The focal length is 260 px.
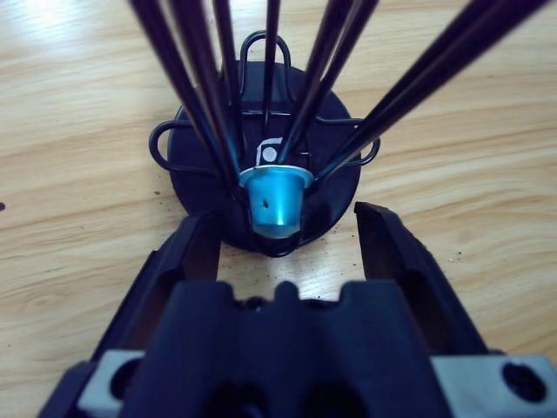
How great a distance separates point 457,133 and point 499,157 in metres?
0.04

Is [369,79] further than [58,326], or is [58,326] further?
[369,79]

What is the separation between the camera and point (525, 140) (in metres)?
0.18

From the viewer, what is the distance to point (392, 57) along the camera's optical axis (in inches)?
6.75

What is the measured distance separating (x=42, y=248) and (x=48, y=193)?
3.0 cm

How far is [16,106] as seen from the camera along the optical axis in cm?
13.9

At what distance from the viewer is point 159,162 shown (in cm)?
12.3

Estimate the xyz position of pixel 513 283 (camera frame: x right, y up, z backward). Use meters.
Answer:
(0.156, -0.042, -0.174)

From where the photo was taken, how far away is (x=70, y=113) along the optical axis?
143 mm

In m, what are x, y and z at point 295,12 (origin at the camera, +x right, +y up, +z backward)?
(0.006, 0.133, -0.164)

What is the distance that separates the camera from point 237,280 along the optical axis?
15.0 cm

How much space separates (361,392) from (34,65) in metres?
0.22

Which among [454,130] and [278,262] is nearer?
[278,262]

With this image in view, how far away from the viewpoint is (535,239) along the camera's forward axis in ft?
0.58

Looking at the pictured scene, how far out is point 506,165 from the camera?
178mm

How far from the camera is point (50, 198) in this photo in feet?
0.46

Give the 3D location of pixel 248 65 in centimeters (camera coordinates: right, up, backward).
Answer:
(-2.2, 9.0, -15.0)

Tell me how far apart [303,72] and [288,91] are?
17 mm

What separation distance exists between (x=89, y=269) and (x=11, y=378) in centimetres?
7.3

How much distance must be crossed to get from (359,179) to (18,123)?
0.20 metres

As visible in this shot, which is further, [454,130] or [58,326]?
[454,130]
